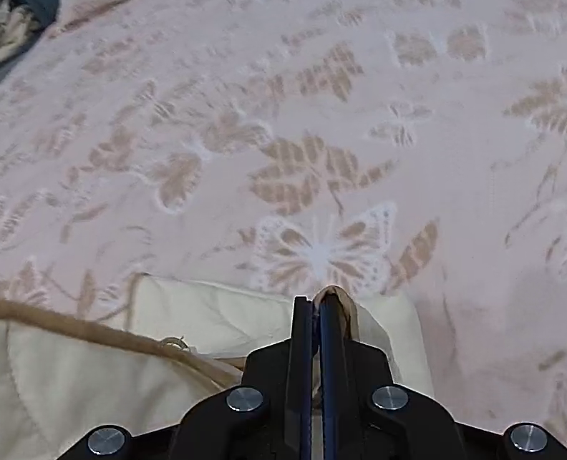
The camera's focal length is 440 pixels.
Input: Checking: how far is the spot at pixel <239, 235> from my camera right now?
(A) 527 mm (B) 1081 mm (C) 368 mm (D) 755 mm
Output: C
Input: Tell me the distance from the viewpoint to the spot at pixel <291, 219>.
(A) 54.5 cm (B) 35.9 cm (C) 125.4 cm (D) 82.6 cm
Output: B
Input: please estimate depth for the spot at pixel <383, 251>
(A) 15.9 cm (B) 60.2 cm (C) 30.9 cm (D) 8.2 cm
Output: C
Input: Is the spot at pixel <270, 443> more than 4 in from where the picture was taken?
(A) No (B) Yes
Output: A
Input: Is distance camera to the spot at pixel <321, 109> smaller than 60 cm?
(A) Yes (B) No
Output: A
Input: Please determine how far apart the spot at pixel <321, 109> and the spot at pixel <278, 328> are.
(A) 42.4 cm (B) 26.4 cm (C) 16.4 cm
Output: B
